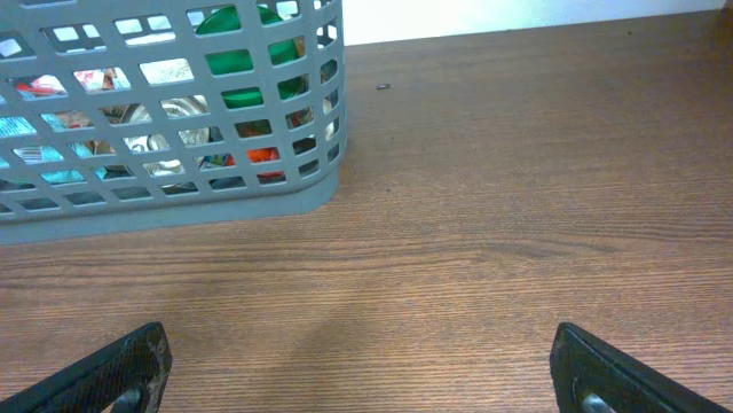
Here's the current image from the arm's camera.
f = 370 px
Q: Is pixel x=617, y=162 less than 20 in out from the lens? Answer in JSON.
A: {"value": true}
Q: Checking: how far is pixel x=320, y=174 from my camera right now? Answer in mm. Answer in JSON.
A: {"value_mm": 296}
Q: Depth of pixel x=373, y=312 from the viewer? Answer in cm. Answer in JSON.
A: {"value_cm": 24.8}
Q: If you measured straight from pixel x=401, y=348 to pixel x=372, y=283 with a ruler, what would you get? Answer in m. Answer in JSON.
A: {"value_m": 0.050}
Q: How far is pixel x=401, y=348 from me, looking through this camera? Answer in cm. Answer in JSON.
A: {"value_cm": 23.0}
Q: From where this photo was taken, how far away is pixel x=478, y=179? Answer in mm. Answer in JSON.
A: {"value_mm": 331}
